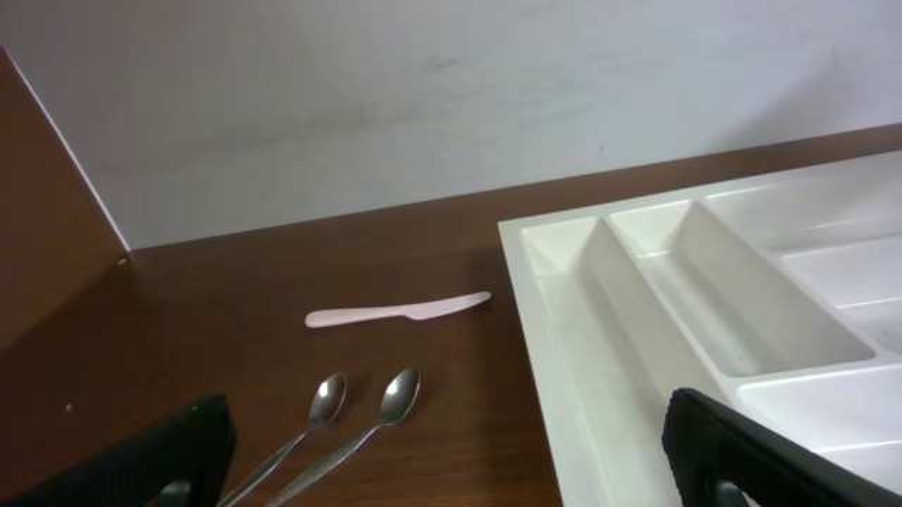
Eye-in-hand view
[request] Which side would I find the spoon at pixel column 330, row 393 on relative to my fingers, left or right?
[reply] left
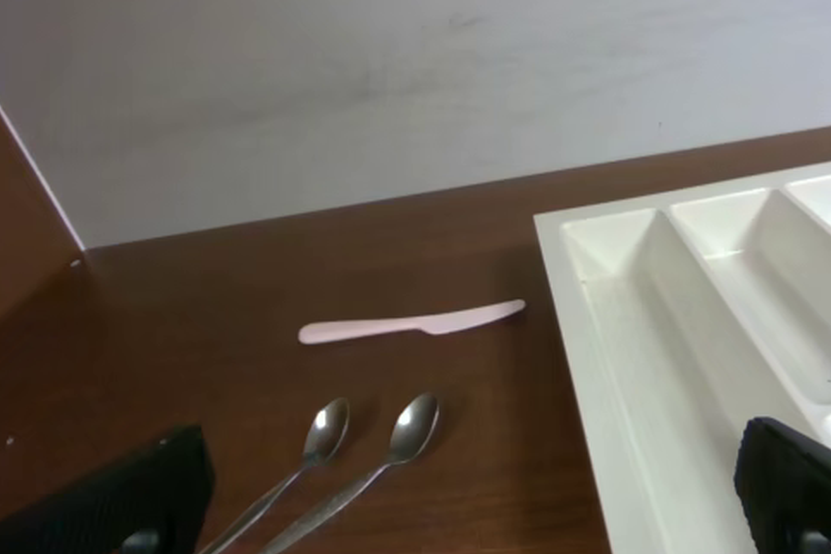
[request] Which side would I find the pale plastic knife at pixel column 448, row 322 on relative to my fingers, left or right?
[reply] left
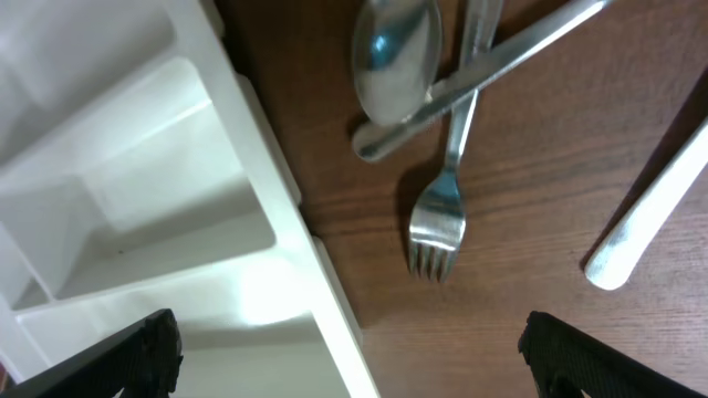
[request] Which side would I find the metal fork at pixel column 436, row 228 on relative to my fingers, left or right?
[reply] right
